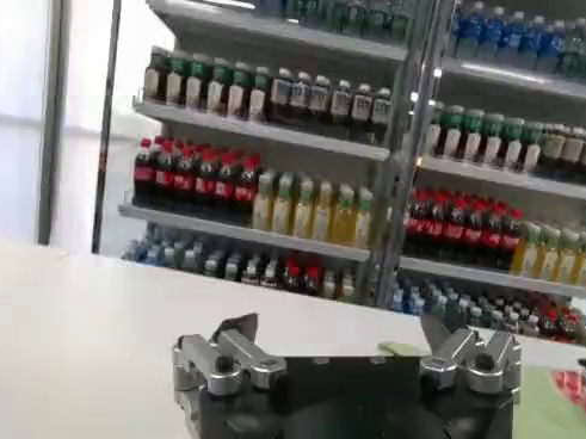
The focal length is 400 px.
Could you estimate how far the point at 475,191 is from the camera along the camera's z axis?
63.88 inches

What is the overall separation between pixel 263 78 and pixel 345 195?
49.4 cm

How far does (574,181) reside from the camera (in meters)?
1.370

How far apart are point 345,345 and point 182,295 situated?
0.254m

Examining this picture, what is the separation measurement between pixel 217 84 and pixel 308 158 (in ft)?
1.518

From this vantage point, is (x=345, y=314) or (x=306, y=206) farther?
(x=306, y=206)

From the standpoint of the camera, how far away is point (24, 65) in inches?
76.18

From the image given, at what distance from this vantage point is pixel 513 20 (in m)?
1.325

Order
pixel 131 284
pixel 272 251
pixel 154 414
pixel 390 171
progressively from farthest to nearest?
1. pixel 272 251
2. pixel 390 171
3. pixel 131 284
4. pixel 154 414

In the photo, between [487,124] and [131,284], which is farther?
[487,124]

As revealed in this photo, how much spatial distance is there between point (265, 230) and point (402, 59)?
2.460 ft

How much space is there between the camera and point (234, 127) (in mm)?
1339

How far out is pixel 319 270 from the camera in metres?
1.464

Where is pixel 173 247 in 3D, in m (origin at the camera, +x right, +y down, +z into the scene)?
(-0.433, 0.103, 1.465)

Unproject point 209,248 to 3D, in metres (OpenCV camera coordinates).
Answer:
(-0.325, 0.115, 1.569)

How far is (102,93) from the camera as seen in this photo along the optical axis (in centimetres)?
195.7

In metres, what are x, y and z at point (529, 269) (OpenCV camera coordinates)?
(0.860, 0.180, 1.372)

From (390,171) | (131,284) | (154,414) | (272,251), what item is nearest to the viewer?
(154,414)

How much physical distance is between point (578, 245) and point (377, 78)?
967mm

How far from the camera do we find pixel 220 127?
1347mm

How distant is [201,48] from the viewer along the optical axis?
162.3cm

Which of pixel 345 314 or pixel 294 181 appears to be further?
pixel 294 181

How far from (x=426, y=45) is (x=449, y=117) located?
26.5cm
